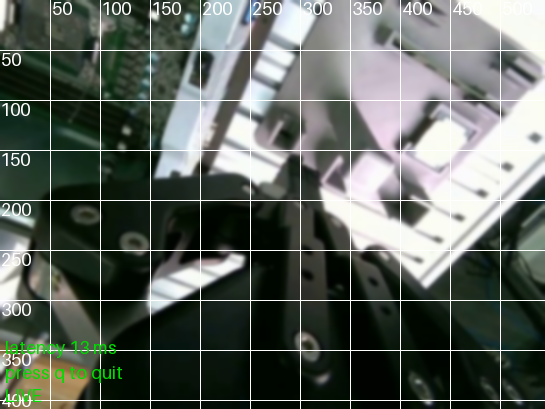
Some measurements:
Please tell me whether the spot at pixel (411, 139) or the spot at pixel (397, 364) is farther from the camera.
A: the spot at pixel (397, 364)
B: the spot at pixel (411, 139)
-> B
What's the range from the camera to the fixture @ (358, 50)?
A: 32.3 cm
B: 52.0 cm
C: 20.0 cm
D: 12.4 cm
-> A
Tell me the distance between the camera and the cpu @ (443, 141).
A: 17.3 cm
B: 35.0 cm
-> B
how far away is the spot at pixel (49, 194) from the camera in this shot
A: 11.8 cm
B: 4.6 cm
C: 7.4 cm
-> C
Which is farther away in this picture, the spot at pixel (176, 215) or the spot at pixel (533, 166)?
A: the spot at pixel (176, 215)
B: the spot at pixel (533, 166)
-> B
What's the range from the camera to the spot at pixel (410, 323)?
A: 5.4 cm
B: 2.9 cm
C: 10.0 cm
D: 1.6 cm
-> C
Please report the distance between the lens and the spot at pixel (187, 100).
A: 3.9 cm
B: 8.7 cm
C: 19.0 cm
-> C
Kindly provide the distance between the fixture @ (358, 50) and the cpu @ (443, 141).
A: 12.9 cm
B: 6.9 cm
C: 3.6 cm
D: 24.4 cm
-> A
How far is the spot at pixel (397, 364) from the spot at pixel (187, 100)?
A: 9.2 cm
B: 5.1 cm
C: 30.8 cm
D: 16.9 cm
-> D
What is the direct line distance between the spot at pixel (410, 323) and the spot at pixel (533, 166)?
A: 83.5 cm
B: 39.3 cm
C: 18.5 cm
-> B
